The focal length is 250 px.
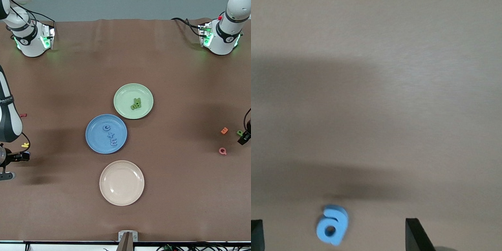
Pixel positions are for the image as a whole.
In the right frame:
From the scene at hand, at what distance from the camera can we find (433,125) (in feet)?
0.669

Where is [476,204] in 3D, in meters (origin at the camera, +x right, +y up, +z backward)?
(0.085, -0.068, -0.221)

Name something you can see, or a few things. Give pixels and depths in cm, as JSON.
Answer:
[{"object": "blue letter", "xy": [332, 224], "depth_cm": 20.7}]

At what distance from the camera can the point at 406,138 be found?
20.4 cm

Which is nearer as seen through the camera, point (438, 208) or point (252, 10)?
point (252, 10)

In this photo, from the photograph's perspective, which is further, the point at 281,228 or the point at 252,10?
the point at 281,228

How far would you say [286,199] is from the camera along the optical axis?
206 millimetres

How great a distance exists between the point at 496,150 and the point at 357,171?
0.115m

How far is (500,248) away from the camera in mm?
232

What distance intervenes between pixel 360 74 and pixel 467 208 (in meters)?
0.146

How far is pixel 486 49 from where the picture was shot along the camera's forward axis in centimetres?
19.6

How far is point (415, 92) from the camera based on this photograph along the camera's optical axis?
0.198m

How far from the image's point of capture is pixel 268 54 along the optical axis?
0.597 feet

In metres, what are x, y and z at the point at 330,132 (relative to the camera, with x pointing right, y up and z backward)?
(-0.037, -0.006, -0.198)

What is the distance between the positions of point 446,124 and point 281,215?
0.522 feet

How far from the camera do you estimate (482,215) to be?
224 mm

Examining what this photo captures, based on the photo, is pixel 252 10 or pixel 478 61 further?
pixel 478 61

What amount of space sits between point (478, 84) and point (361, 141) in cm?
10.0
